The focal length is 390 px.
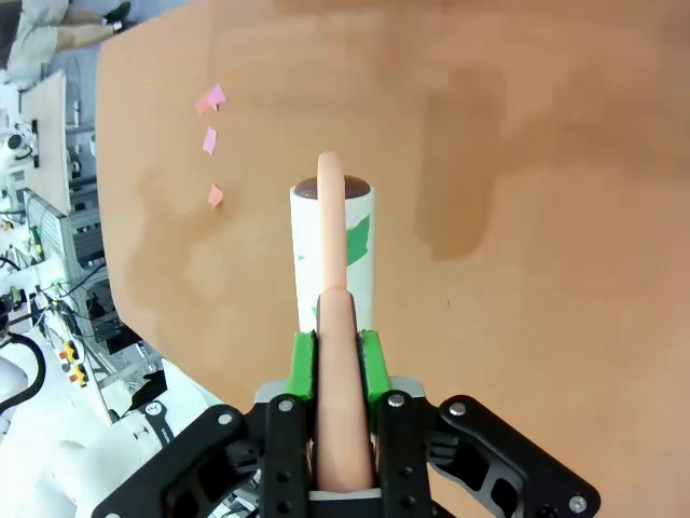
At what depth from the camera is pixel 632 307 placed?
22.3 centimetres

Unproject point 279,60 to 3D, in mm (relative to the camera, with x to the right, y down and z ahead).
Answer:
(-64, -198, 340)

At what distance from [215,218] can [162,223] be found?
0.459 ft

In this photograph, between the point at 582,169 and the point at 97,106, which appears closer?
the point at 582,169

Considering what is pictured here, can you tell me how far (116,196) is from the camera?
0.619 meters

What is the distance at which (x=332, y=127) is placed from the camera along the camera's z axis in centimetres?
32.8

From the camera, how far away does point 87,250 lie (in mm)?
1452

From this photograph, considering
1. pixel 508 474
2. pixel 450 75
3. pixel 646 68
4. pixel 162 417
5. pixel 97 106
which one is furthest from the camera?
pixel 162 417

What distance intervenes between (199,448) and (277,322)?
350 mm

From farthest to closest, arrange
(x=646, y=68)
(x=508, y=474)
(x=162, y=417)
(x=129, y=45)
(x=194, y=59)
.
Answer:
(x=162, y=417) → (x=129, y=45) → (x=194, y=59) → (x=646, y=68) → (x=508, y=474)

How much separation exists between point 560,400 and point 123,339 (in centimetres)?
213.2

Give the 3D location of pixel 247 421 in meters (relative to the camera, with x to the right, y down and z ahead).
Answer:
(-0.030, 0.047, 0.109)

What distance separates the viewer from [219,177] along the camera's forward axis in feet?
1.427

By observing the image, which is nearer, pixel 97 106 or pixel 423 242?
pixel 423 242

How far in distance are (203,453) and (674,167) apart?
29.0 centimetres

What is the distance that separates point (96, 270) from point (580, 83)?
1.821m

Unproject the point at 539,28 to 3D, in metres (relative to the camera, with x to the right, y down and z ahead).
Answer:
(0.131, -0.161, 0.208)

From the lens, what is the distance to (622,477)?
0.246 m

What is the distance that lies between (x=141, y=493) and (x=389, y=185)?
0.919 feet

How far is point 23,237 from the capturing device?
182.7 cm

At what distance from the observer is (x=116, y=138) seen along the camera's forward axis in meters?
0.572

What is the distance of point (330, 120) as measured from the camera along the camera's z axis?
0.327 metres

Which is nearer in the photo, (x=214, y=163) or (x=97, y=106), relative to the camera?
(x=214, y=163)
